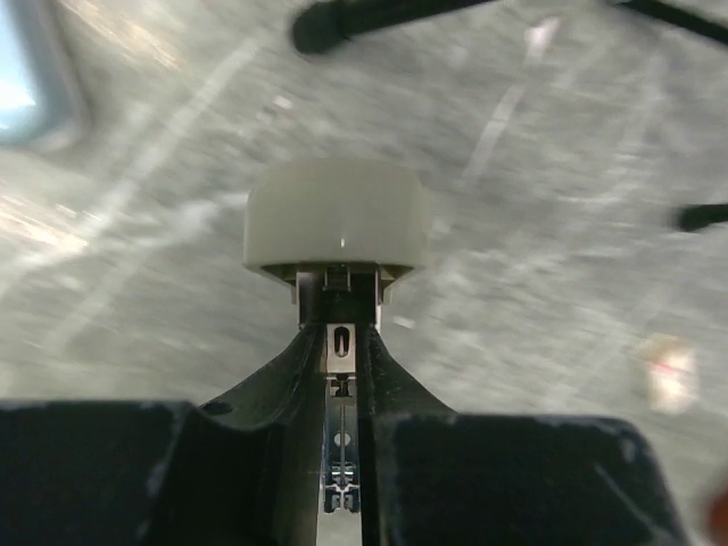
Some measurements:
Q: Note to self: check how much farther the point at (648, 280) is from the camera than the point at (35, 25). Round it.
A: Around 18 centimetres
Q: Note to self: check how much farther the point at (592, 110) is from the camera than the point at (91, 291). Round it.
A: Around 7 centimetres
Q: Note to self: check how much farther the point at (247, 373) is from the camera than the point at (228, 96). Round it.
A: Around 4 centimetres
